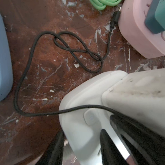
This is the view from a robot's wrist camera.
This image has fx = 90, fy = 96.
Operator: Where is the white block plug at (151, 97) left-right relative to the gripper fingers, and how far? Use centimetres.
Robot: right 4.1 centimetres
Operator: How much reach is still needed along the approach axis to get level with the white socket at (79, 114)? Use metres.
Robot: around 0.006 metres
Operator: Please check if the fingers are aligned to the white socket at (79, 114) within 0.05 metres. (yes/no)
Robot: yes
